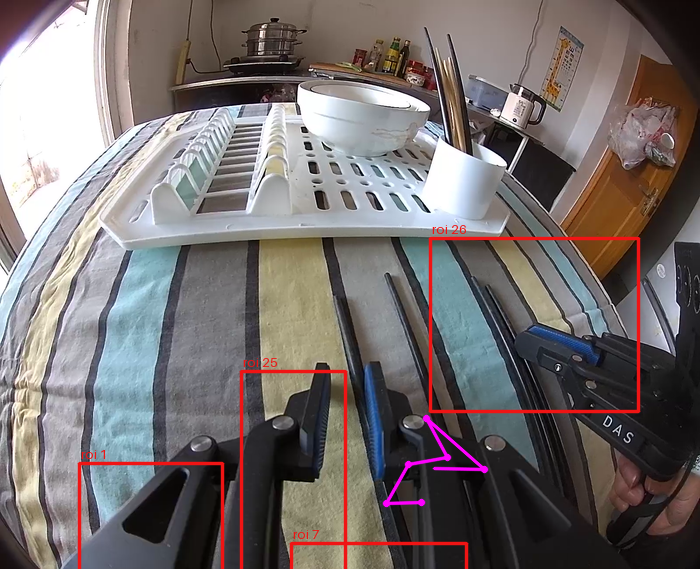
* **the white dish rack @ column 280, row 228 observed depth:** 17 cm.
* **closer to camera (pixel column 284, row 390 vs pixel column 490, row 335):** Pixel column 284, row 390.
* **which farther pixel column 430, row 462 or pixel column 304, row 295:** Pixel column 304, row 295.
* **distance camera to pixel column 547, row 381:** 15 cm.
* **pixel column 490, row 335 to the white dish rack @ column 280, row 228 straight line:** 16 cm.
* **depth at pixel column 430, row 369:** 14 cm.
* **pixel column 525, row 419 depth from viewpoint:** 13 cm.
